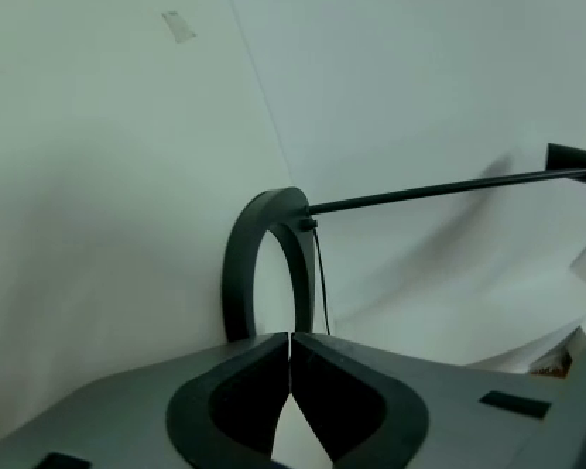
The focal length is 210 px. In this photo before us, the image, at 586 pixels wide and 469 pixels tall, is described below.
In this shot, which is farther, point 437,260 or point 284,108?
point 437,260

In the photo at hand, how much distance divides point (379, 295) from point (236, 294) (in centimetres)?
37.8

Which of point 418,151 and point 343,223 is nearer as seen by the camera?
point 418,151

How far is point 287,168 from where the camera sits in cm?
26.5

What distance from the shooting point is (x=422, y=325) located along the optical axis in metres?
0.387

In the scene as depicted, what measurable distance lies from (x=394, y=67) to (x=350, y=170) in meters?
0.140

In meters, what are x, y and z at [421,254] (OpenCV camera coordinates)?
(0.226, 0.036, 0.342)

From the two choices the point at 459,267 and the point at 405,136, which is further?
the point at 459,267

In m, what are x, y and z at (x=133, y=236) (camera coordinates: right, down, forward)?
(-0.052, 0.001, 0.059)

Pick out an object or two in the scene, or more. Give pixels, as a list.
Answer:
- ring [259, 262]

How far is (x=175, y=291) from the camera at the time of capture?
7.3 cm

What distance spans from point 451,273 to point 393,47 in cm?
39.0

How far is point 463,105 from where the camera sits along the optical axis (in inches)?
8.05

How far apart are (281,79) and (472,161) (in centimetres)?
28.2

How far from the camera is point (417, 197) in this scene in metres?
0.198

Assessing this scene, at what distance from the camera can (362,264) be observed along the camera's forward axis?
0.366 m

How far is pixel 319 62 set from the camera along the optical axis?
0.664ft

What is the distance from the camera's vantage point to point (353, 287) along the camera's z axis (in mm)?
399
